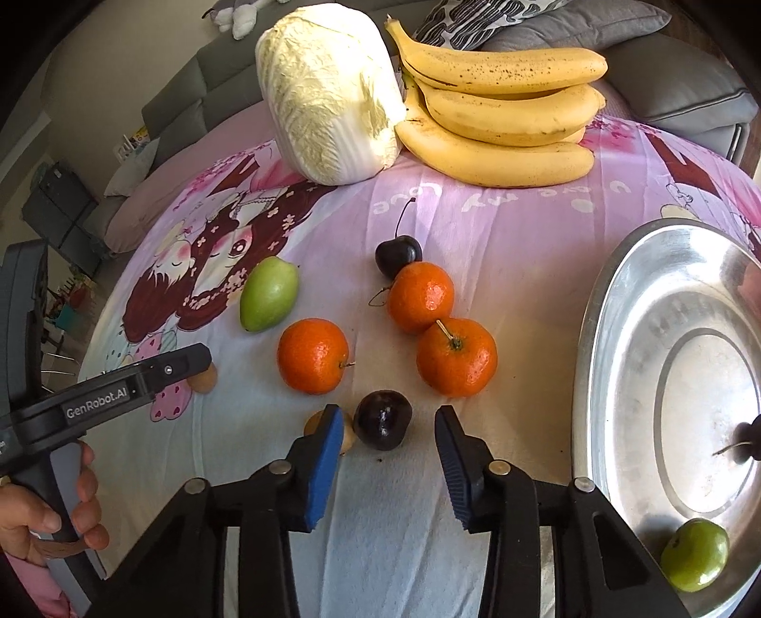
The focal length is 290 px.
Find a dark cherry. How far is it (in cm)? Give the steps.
Pixel: (384, 412)
Opposite edges: (370, 447), (393, 391)
Span in the image = √((393 - 370)² + (447 - 391)²) = 61 px
Actual span ≈ 2.8 cm
Depth = focal length · actual span / span in the image = 290 · 2.8 / 61 = 13.3 cm
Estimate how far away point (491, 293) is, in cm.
15.3
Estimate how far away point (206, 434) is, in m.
0.17
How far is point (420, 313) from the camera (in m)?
0.14
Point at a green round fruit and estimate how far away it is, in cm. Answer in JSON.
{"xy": [270, 290], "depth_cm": 17.5}
